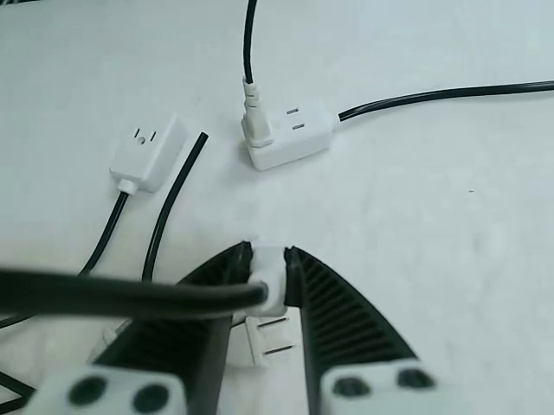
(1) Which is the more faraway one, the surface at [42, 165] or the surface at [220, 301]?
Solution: surface at [42, 165]
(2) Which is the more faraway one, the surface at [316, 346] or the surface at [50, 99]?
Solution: surface at [50, 99]
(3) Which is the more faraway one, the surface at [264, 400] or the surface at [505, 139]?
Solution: surface at [505, 139]
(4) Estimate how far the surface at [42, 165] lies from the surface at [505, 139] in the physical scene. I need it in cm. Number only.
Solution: 30.0
